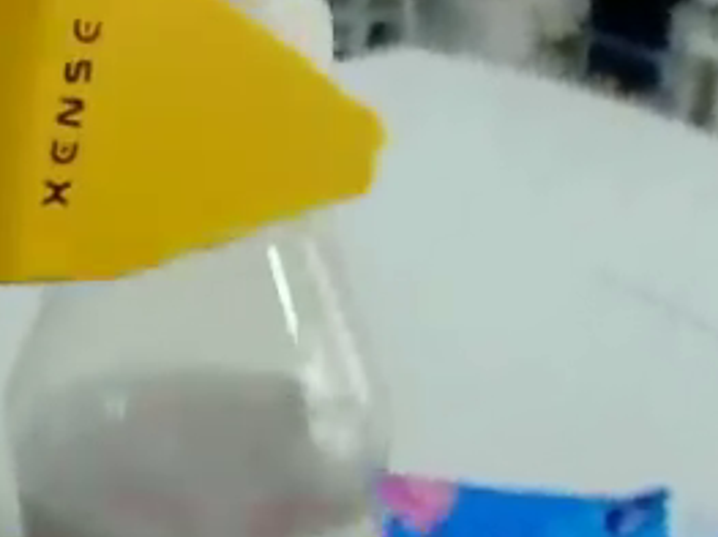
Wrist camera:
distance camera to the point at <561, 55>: 2.47 meters
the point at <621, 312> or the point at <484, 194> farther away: the point at <484, 194>
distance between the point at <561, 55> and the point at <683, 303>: 2.45 meters
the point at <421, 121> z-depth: 0.61 meters
